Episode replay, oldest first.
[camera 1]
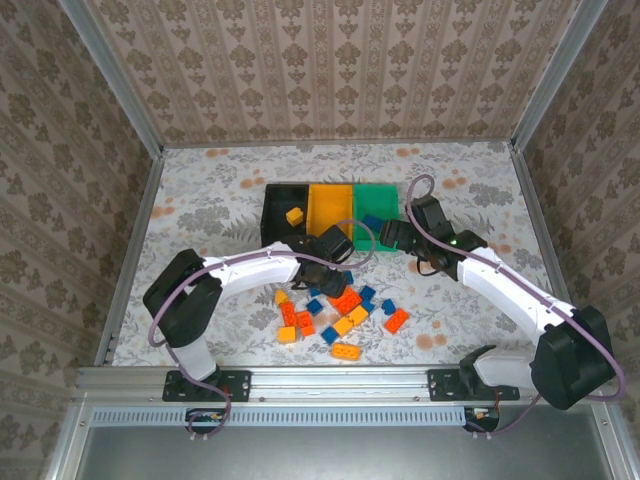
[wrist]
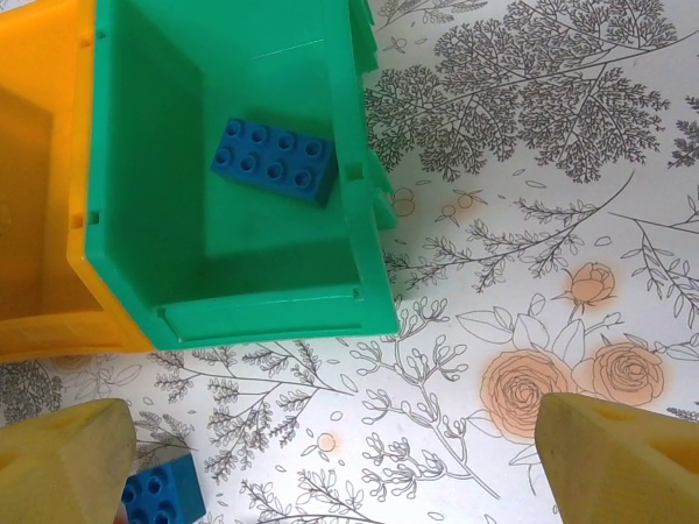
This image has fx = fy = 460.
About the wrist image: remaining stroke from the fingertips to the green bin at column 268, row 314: 99 mm
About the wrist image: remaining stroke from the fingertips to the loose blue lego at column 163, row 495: 81 mm
